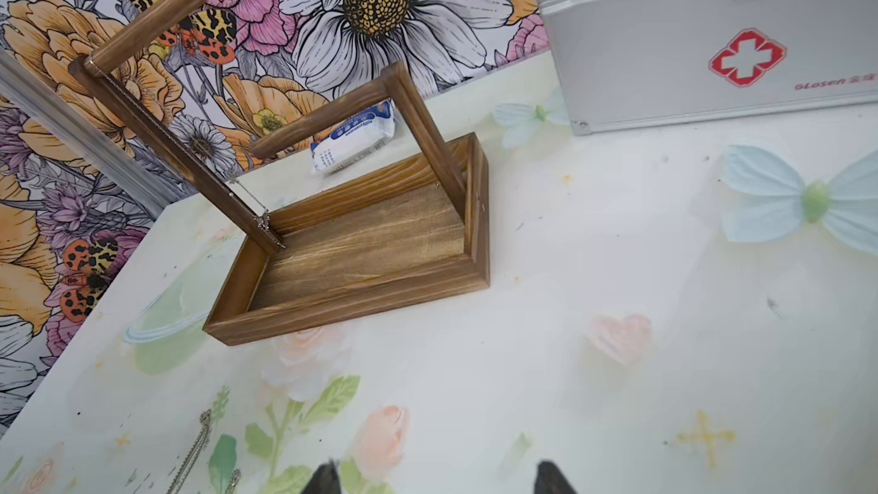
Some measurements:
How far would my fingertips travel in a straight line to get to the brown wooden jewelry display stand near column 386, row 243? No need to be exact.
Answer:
roughly 33 centimeters
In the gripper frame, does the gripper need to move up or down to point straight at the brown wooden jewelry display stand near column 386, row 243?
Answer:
down
